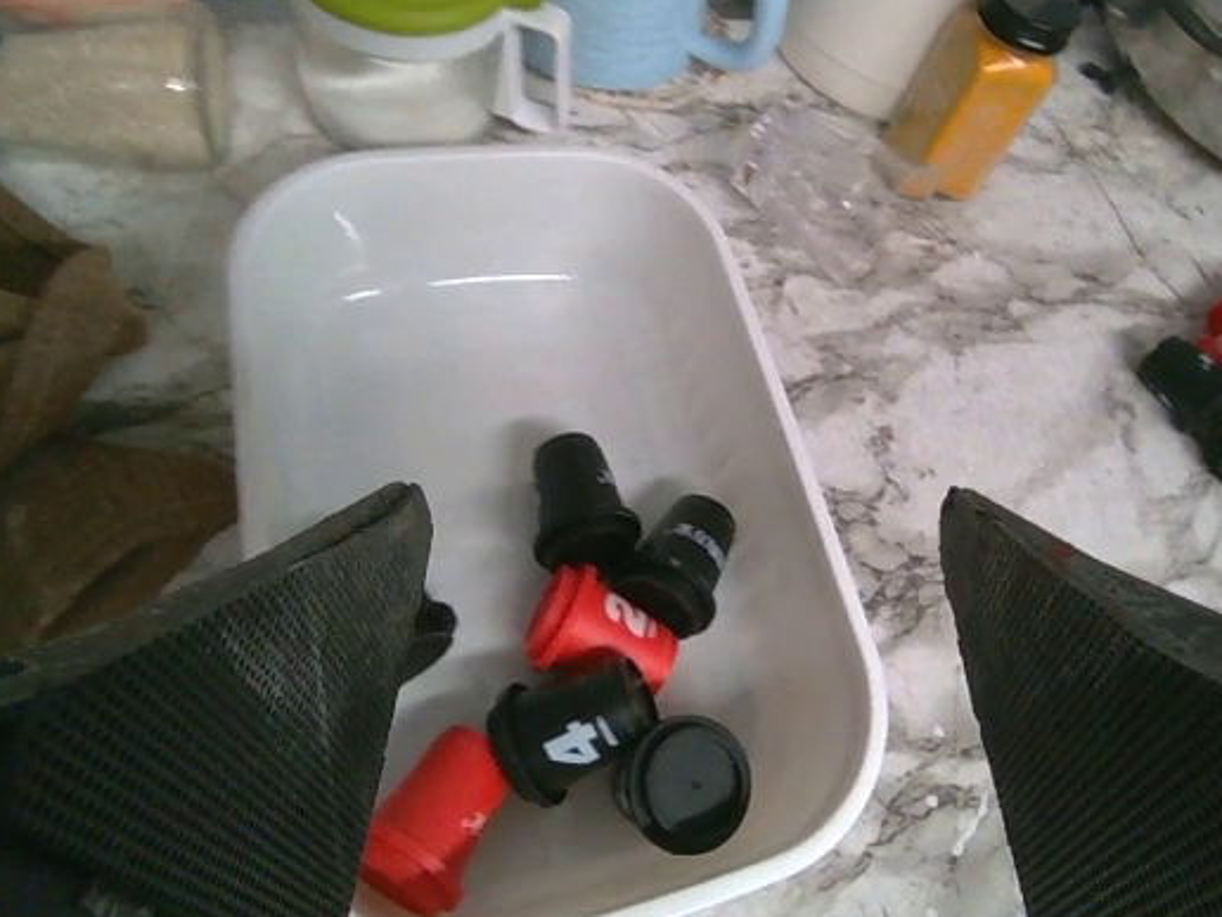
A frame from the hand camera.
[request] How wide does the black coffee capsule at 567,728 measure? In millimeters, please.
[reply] Around 27 millimeters
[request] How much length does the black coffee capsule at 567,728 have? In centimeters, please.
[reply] Around 4.5 centimeters
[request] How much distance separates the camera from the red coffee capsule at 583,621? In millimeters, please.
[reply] Around 276 millimeters
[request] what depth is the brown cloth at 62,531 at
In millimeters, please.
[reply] Around 245 millimeters
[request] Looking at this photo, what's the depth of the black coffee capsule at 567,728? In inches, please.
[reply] Around 10.1 inches
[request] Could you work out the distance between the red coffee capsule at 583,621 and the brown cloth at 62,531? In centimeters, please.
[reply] Around 14.3 centimeters
